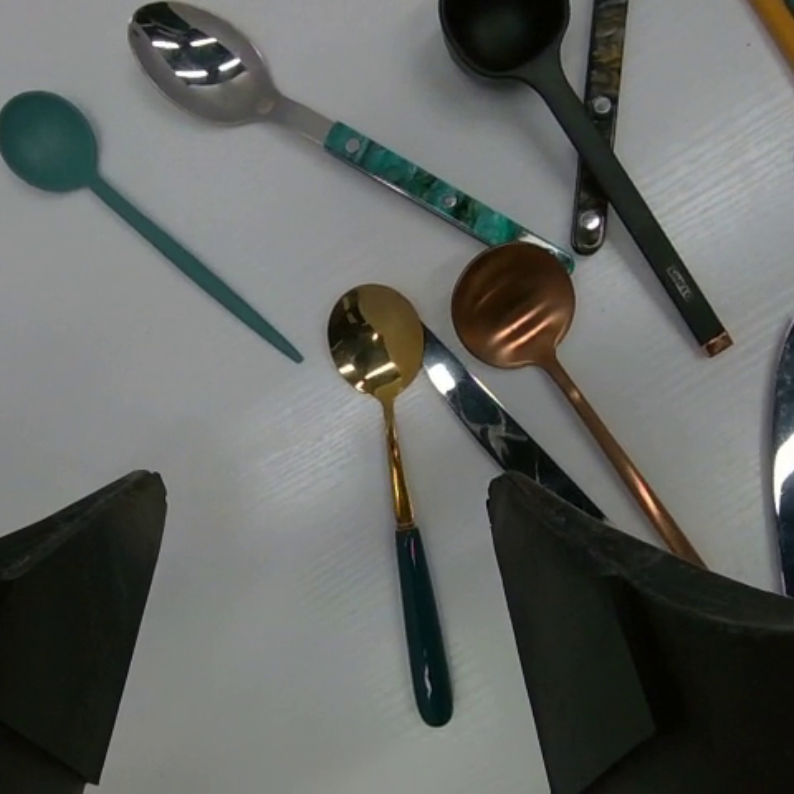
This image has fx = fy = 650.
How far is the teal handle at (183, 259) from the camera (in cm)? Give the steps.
Actual size ≈ 12.8 cm
Opposite edges: (94, 180), (298, 361)
Size in the image = √((298 - 94)² + (361 - 180)²) = 273 px
Distance = focal length · actual size / size in the image = 650 · 12.8 / 273 = 30.5 cm
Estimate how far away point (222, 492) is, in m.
0.291
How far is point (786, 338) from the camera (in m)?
0.247
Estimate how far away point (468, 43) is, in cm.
24.4
